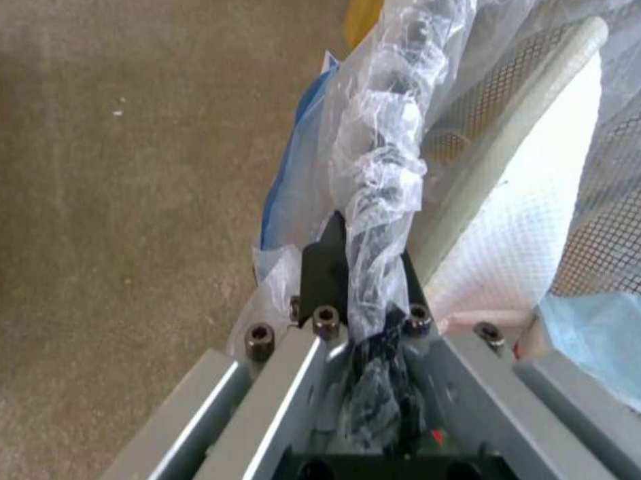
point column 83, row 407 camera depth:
14.3 in
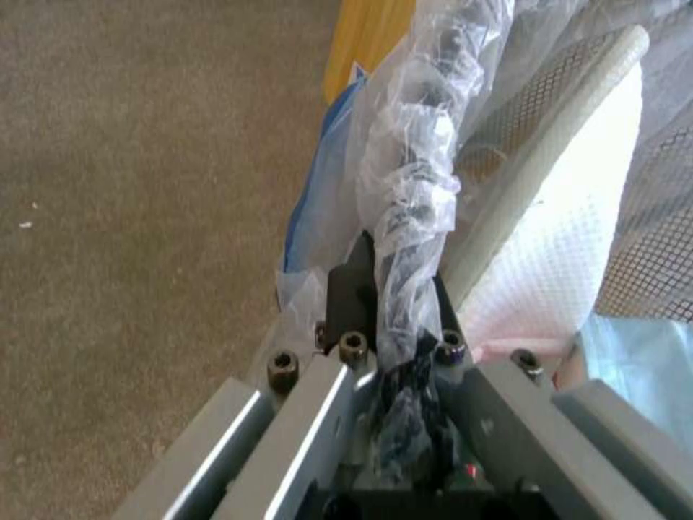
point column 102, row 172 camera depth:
19.6 in
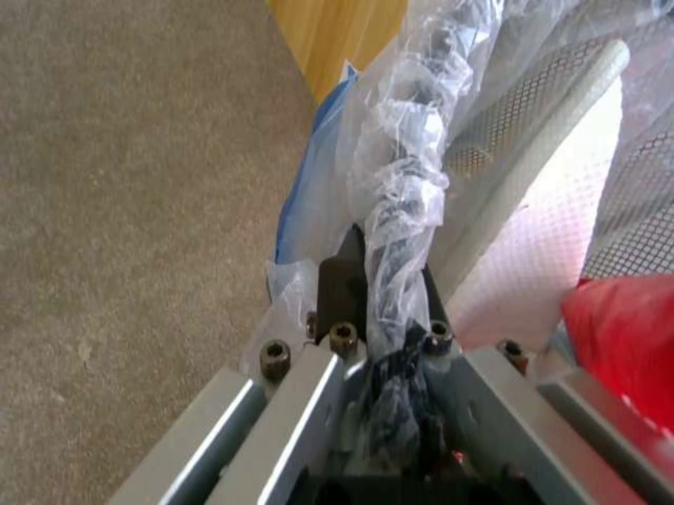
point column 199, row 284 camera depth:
17.0 in
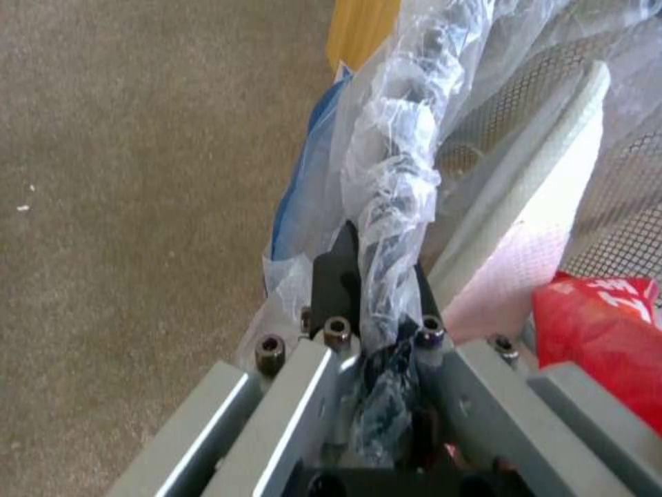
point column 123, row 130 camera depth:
19.5 in
